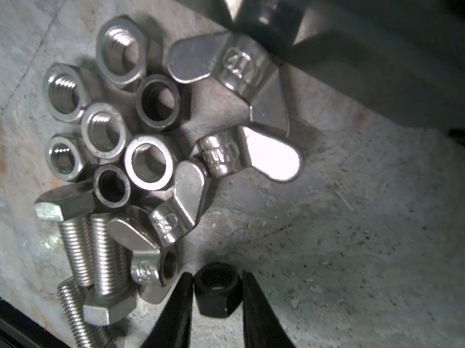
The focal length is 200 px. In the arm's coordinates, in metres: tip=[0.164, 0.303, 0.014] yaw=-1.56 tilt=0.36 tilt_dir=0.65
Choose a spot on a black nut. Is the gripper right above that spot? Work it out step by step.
Black nut: at (216, 279)
Spot straight below the gripper: (213, 283)
Error right in the image ≈ 0.001 m
Error up in the image ≈ 0.001 m
Image right, in the arm's axes = (cos(yaw), sin(yaw)) = (cos(-1.56), sin(-1.56)) = (0.011, -1.000)
Image up, in the arm's axes = (-sin(yaw), cos(yaw)) = (1.000, 0.011)
Move = error right * image right + error up * image up = 0.001 * (0.011, -1.000) + 0.001 * (1.000, 0.011) = (0.001, -0.001) m
Target = tip + move = (0.164, 0.303) + (0.001, -0.001) = (0.165, 0.302) m
Distance to move = sqrt(0.001^2 + (-0.001)^2) = 0.001 m
Lined up (within 0.02 m)? 0.001 < 0.02, so yes
